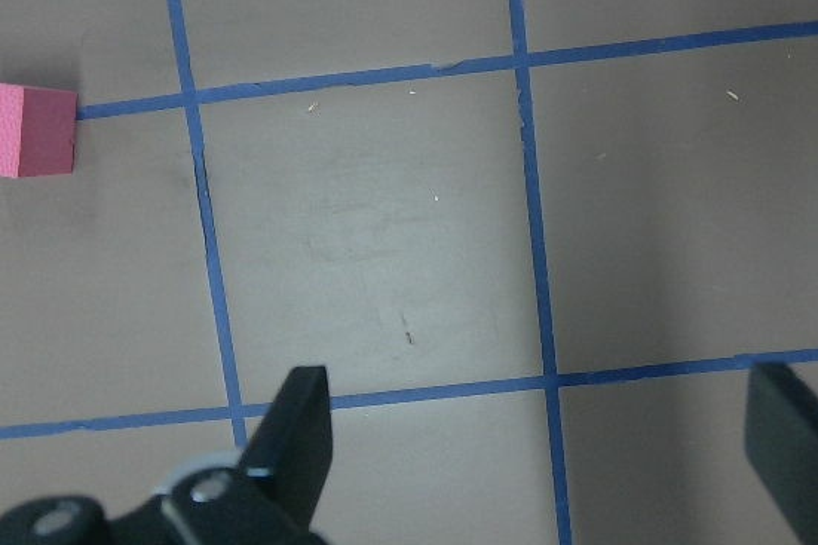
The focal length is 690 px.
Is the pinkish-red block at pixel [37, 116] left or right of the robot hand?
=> Left.
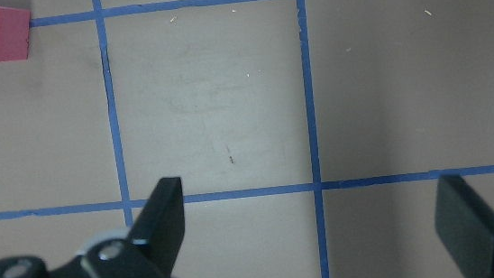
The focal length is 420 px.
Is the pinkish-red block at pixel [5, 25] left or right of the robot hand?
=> Left.
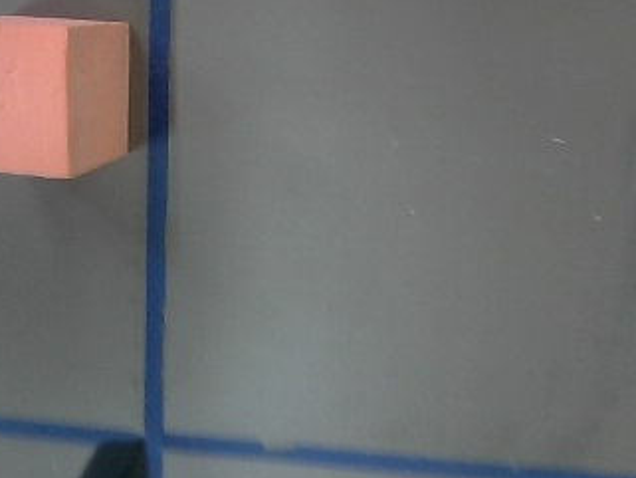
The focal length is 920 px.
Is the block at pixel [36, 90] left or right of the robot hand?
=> Left.
